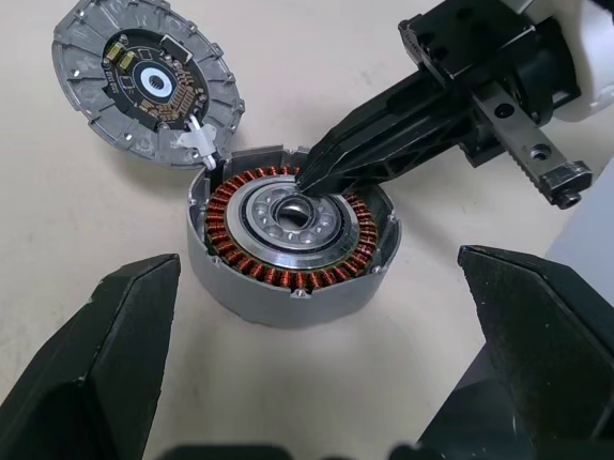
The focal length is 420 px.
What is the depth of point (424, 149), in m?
0.167
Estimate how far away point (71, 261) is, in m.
0.169
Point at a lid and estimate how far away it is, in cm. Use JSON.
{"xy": [154, 88], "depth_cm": 19.0}
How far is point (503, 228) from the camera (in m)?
0.226
